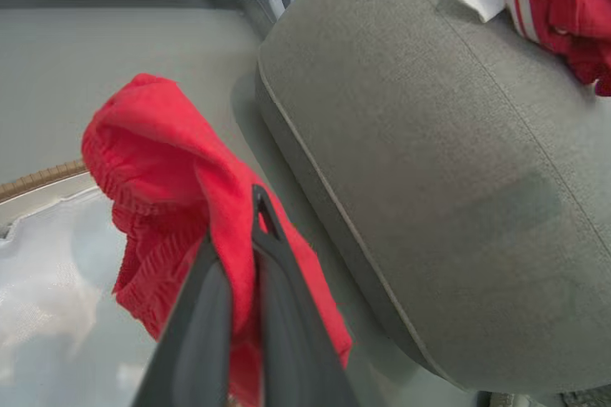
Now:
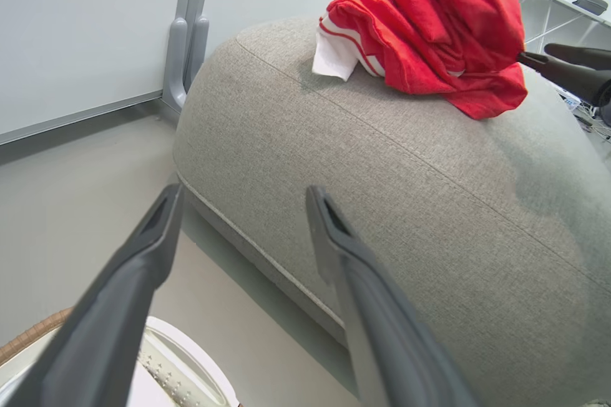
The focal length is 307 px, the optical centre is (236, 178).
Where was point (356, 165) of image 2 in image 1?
[461, 111]
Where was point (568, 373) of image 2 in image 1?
[562, 359]
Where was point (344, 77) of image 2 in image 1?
[486, 18]
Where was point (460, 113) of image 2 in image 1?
[583, 98]
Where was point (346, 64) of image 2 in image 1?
[494, 4]
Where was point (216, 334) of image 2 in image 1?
hidden
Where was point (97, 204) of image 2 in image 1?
[169, 77]
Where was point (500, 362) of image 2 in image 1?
[506, 330]
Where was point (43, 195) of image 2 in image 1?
[123, 51]
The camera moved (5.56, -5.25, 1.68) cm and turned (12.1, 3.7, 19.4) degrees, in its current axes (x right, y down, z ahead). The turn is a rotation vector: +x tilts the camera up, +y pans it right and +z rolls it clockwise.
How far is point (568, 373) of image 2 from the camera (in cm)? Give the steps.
Match in image 1: (562, 359)
Lens distortion: too large to triangulate
Depth by eye ≈ 24.5 cm
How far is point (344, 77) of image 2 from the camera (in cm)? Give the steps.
Match in image 1: (486, 18)
Lens distortion: too large to triangulate
Depth by eye ≈ 31.6 cm
